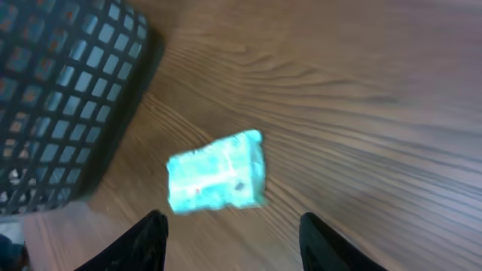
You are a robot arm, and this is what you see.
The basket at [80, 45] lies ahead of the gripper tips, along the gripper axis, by 0.24 meters.
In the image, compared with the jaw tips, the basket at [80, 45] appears higher.
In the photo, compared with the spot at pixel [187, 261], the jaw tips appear higher.
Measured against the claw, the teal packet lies left.
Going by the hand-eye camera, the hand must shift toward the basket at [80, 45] up.
